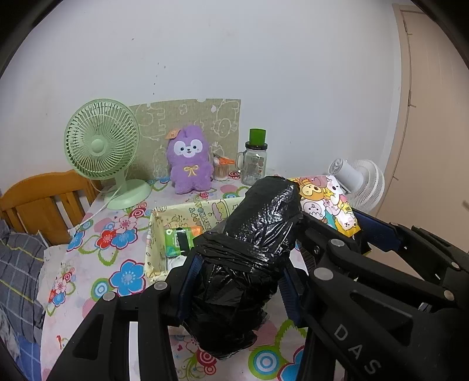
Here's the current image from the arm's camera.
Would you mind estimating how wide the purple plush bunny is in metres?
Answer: about 0.130 metres
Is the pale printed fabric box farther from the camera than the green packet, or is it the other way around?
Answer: the green packet
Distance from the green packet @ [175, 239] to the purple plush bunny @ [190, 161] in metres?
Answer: about 0.283 metres
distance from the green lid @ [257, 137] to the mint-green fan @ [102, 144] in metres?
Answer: about 0.434 metres
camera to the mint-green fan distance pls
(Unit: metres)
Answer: about 0.316 metres
